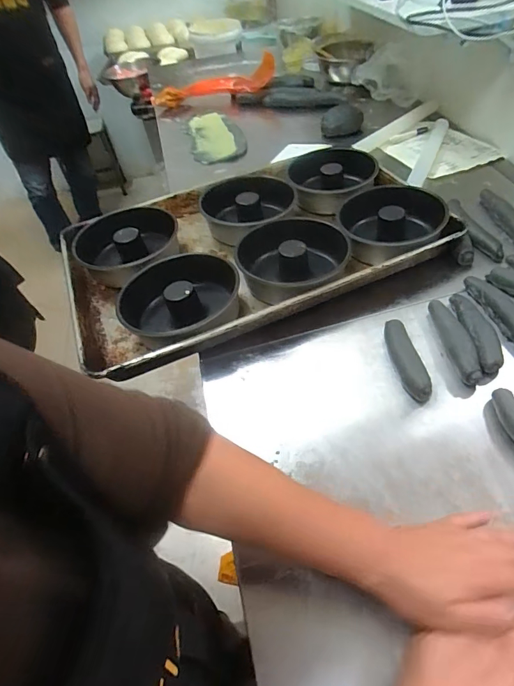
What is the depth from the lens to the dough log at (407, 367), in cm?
54.6
